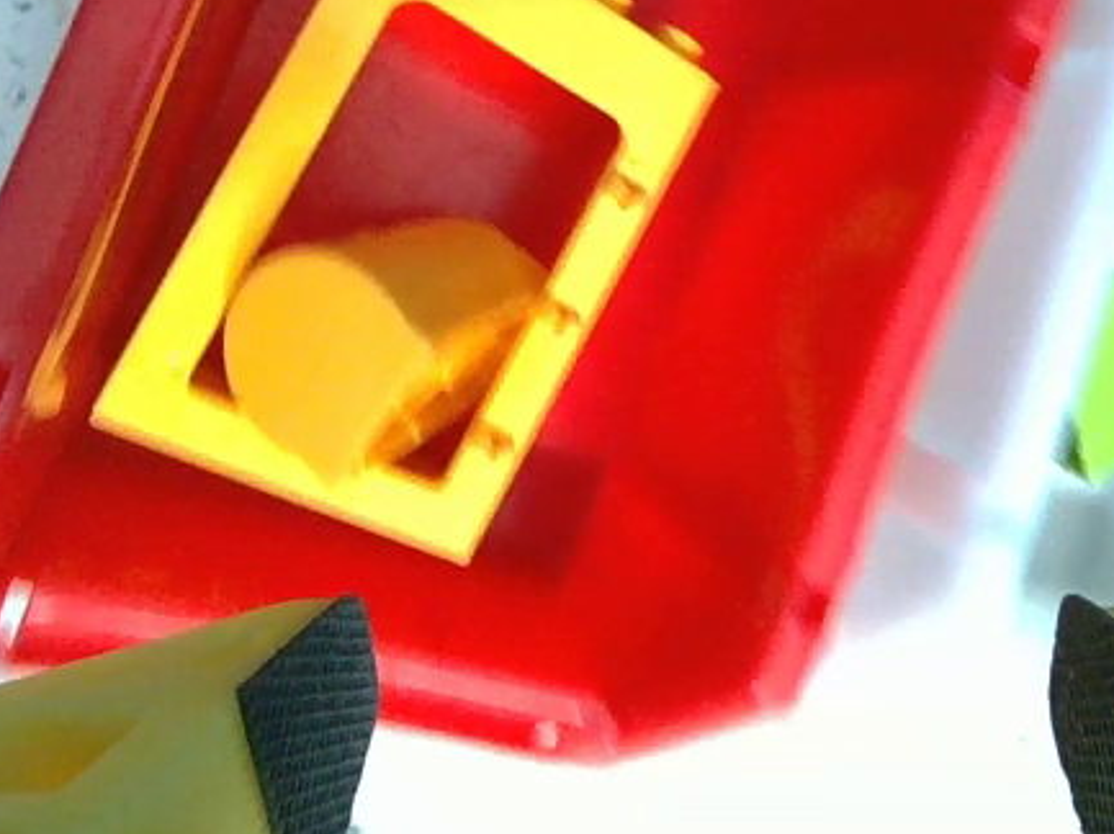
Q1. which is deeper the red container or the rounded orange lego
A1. The red container

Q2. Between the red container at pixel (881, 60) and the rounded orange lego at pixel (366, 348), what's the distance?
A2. Around 10 centimeters

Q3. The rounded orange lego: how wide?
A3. Around 5 centimeters

